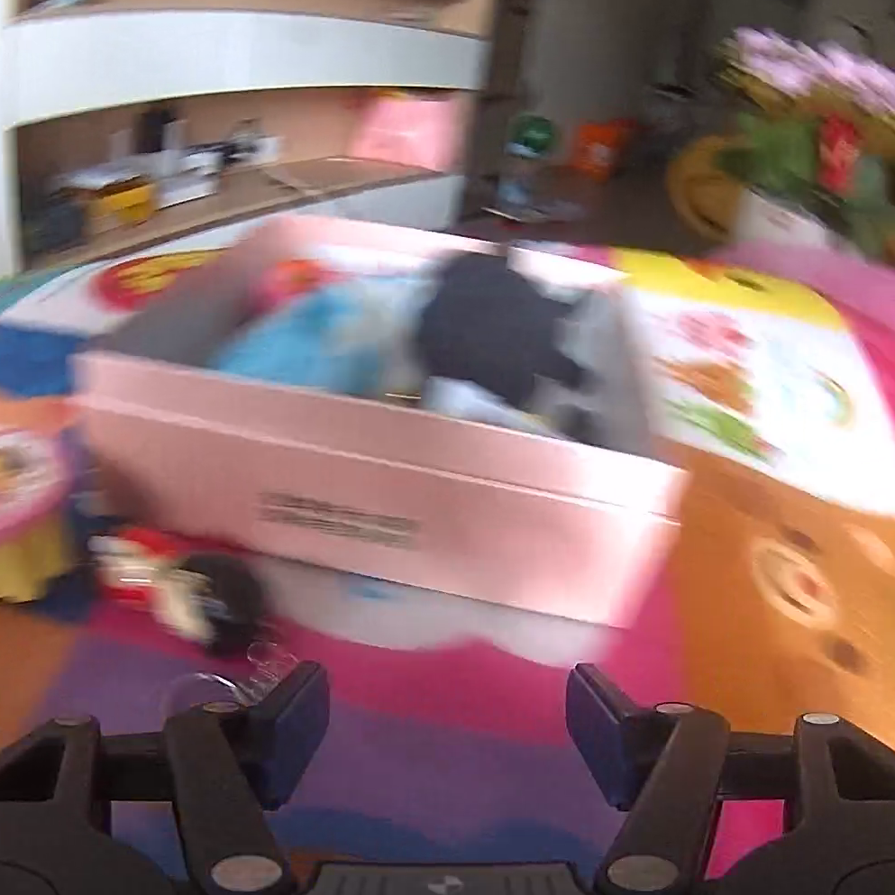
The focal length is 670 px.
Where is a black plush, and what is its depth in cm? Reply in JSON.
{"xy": [488, 330], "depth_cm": 29.1}
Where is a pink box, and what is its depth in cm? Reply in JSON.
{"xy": [413, 497], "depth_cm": 20.8}
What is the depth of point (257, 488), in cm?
21.4
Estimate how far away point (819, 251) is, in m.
0.687
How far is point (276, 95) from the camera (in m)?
1.694
